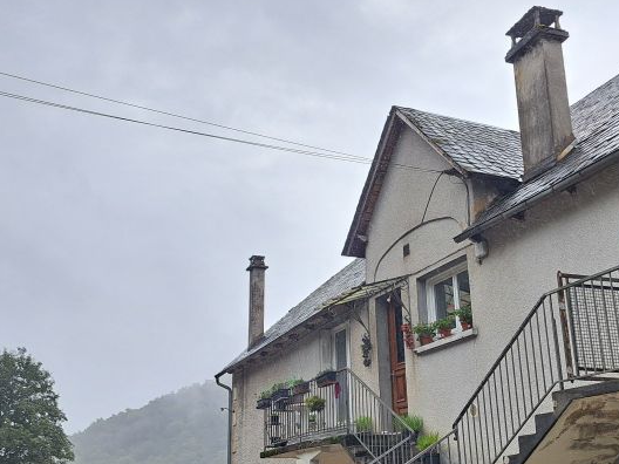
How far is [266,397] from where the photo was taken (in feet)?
56.4

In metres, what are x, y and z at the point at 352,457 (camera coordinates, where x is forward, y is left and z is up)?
(12.72, -0.68, -3.56)

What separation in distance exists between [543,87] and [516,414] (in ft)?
14.8

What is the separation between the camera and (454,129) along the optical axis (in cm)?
1347

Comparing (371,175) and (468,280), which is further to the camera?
(371,175)

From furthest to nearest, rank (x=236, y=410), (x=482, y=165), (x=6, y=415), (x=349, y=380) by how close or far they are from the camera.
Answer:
(x=6, y=415) → (x=236, y=410) → (x=349, y=380) → (x=482, y=165)

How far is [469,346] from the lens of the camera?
37.4ft

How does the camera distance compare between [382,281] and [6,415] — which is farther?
[6,415]

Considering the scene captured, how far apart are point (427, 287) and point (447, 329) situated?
116cm

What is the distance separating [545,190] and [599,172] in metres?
0.67

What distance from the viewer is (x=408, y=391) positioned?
12.9 m

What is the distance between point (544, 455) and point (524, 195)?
11.2ft

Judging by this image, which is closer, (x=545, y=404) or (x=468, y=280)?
(x=545, y=404)

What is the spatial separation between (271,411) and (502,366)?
290 inches

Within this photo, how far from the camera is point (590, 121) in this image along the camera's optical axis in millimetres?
11474

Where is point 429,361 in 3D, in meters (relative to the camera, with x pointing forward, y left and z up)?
(12.37, -1.85, -1.99)

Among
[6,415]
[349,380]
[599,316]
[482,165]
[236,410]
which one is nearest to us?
[599,316]

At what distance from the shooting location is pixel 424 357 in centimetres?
1250

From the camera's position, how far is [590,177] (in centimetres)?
913

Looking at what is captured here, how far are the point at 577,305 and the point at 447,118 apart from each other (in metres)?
6.66

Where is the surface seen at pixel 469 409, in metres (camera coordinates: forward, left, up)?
(10.83, -2.16, -2.39)

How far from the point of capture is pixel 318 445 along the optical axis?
542 inches

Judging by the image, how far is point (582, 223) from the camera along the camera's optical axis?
941 centimetres
